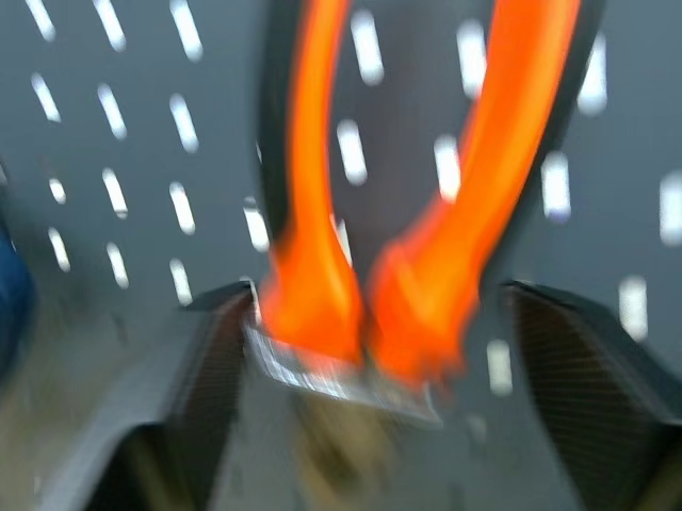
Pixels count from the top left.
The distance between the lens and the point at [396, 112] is 3.9 inches.
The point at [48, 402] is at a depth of 6.8 inches.
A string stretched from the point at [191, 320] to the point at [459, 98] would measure 2.9 inches.
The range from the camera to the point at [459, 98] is 3.7 inches.
